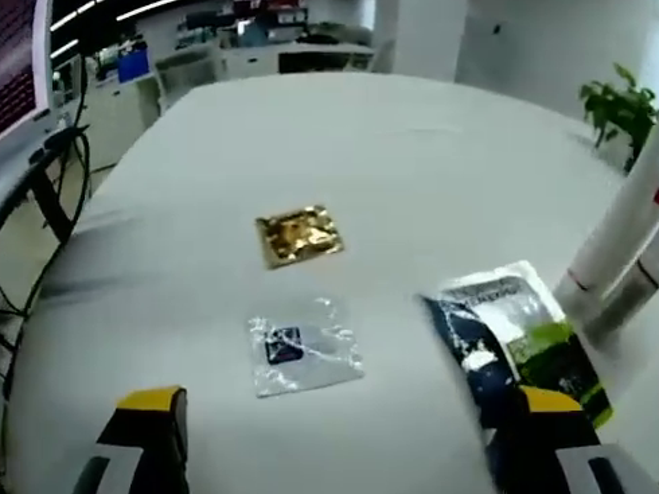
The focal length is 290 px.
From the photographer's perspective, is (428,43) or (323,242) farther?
(428,43)

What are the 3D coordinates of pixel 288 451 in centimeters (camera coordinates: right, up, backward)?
(-2.3, -10.6, -12.0)

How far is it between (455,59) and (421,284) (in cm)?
313.1

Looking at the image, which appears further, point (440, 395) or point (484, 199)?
point (484, 199)

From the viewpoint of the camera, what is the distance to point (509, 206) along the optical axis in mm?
285

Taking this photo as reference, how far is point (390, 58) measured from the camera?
2245 millimetres

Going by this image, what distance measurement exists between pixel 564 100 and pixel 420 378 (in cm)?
292.7

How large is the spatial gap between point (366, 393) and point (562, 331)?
161 mm

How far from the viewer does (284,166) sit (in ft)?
1.085

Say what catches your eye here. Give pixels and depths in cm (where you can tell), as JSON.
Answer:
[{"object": "white tube", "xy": [620, 225]}, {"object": "clear packet", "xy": [300, 349]}, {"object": "gold packet", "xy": [300, 234], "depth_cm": 24.0}]

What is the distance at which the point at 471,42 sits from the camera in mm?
2525

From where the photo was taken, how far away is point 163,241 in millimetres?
237

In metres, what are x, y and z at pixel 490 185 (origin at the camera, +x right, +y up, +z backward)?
(0.204, 0.082, -0.318)

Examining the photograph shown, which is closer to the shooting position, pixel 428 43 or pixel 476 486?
pixel 476 486

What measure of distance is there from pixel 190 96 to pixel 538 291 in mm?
938

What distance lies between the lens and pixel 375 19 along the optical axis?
234.7 centimetres

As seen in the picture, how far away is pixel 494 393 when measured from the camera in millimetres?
135

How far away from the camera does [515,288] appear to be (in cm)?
19.3
